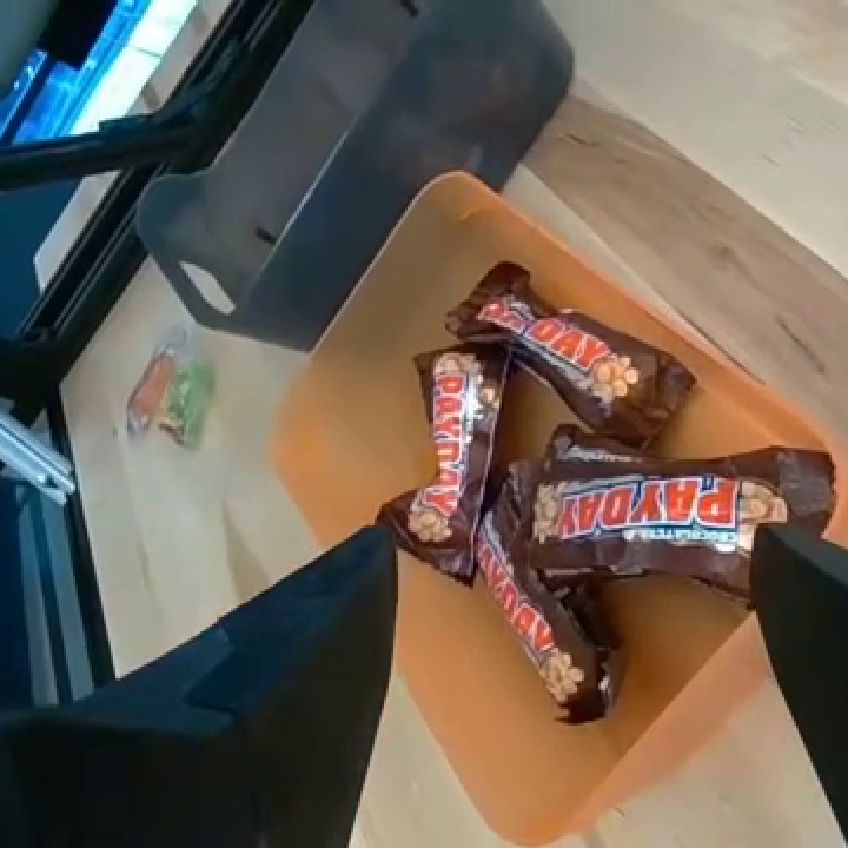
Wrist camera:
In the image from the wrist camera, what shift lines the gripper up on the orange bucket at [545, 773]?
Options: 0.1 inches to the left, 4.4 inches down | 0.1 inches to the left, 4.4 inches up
0.1 inches to the left, 4.4 inches down
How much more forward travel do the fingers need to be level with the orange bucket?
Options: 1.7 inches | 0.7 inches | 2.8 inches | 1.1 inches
2.8 inches
